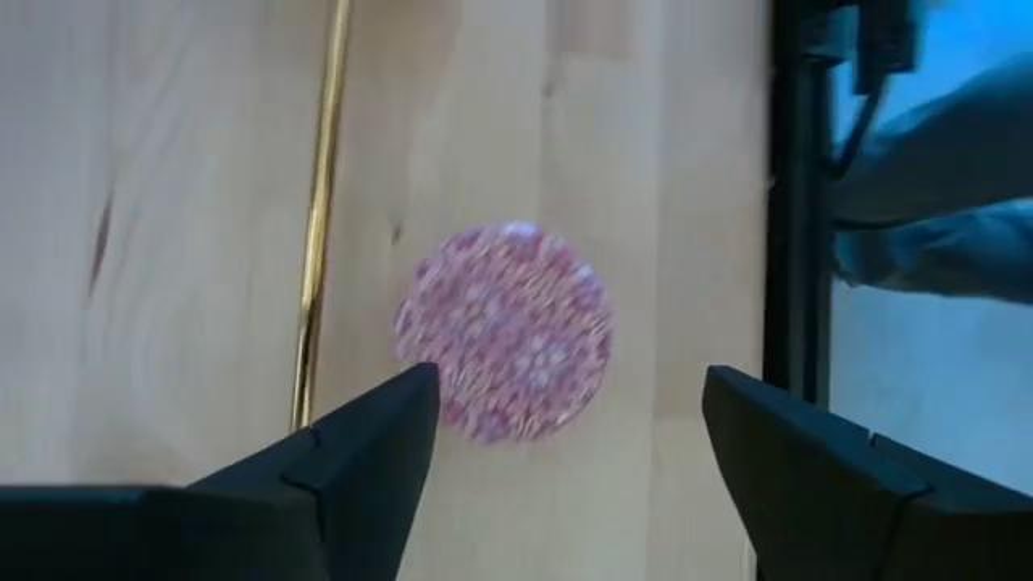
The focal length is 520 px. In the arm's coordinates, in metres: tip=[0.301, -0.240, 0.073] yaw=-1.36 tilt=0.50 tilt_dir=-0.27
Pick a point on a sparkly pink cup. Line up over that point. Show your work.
Sparkly pink cup: pixel (504, 330)
Where the gripper would land: (527, 376)
Error right in the image ≈ -0.006 m
Error up in the image ≈ 0.013 m
Image right, in the arm's axes = (cos(yaw), sin(yaw)) = (cos(-1.36), sin(-1.36)) = (0.209, -0.978)
Image up, in the arm's axes = (-sin(yaw), cos(yaw)) = (0.978, 0.209)
Move = error right × image right + error up × image up = -0.006 × (0.209, -0.978) + 0.013 × (0.978, 0.209) = (0.011, 0.009) m
New position = tip + move = (0.301, -0.240) + (0.011, 0.009) = (0.312, -0.231) m
Length of the move = √(0.011² + 0.009²) = 0.014 m
Already lined up (within 0.02 m)? 0.014 < 0.02, so yes
